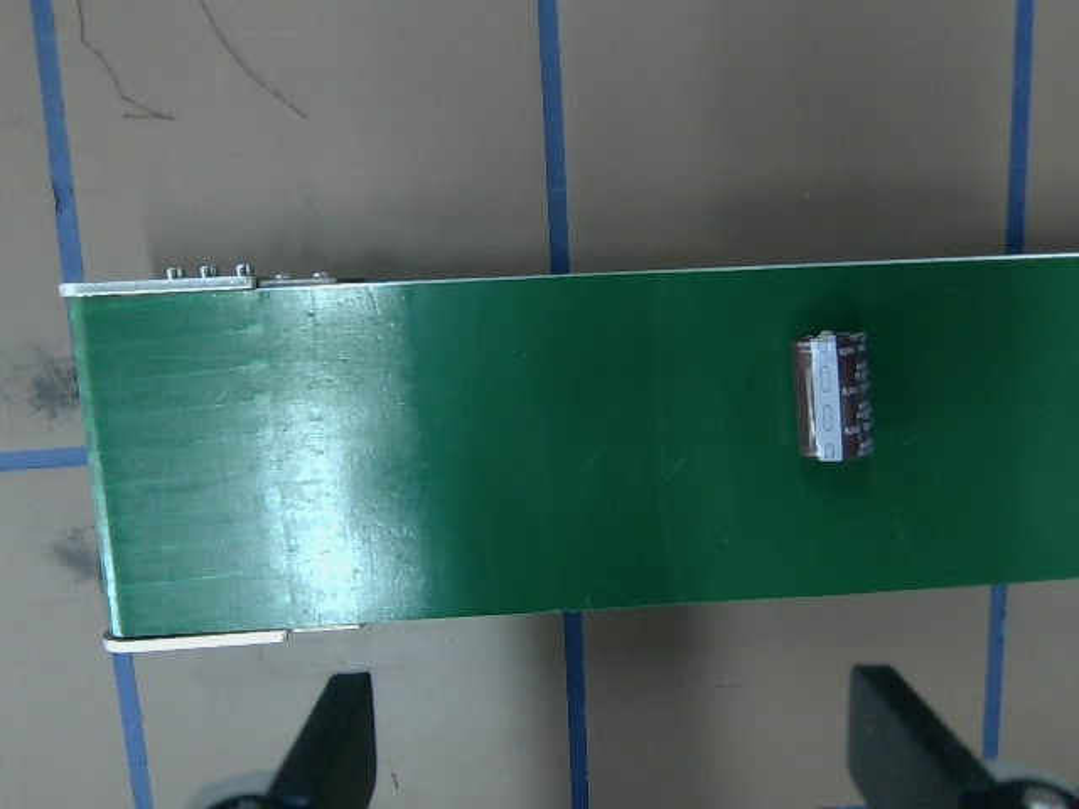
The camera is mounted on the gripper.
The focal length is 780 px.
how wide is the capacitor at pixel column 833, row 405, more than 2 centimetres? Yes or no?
yes
